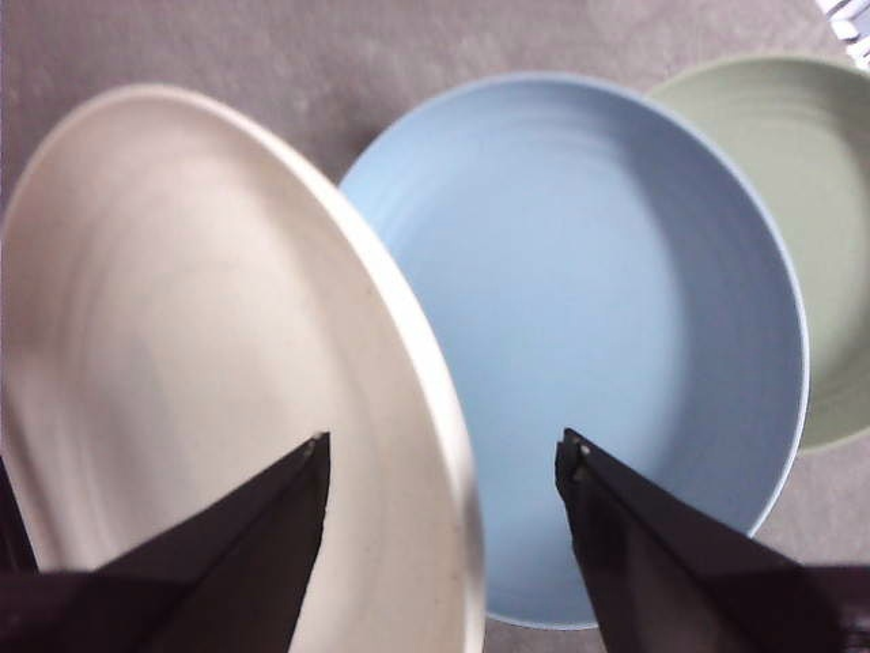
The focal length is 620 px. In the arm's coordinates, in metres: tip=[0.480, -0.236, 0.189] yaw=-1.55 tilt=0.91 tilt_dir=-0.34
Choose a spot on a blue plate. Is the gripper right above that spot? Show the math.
Blue plate: at (585, 328)
Where the gripper would land: (445, 452)
Error right in the picture ≈ 0.080 m
Error up in the picture ≈ 0.069 m
Picture right, in the arm's axes = (cos(yaw), sin(yaw)) = (cos(-1.55), sin(-1.55)) = (0.021, -1.000)
Picture up, in the arm's axes = (-sin(yaw), cos(yaw)) = (1.000, 0.021)
Move = error right × picture right + error up × picture up = 0.080 × (0.021, -1.000) + 0.069 × (1.000, 0.021) = (0.071, -0.079) m
Target = tip + move = (0.480, -0.236) + (0.071, -0.079) = (0.551, -0.315) m
Distance to move = √(0.071² + (-0.079)²) = 0.106 m
Lined up (within 0.02 m)? 0.106 ≥ 0.02, so no
